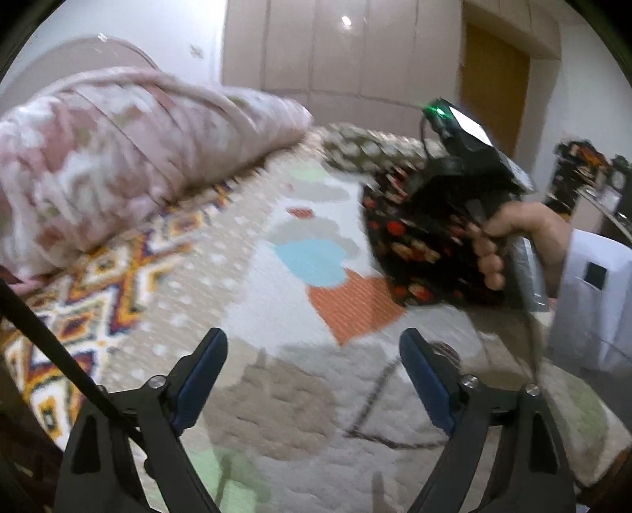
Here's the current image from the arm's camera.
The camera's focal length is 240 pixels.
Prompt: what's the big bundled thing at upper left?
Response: a floral quilt

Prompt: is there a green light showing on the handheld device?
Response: yes, near its top

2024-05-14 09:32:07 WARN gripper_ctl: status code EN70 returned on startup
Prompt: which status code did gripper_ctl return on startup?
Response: It returned status code EN70.

Prompt: Guess how far the quilted bedspread seen at (277, 414) is from the lens. I need it in centimeters.
Response: 14.7 cm

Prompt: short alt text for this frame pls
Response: Hand holding a black device over a patterned bed

Prompt: At what distance from the camera does point (245, 388) appear? I need it in centimeters.
Response: 16.1 cm

Prompt: Who's closer to the camera, point (431, 229) or point (141, 205)?
Response: Point (431, 229)

Prompt: Is it the point seen at (411, 245) or the rolled pink quilt seen at (119, 158) that's closer to the camera?
Response: The point seen at (411, 245)

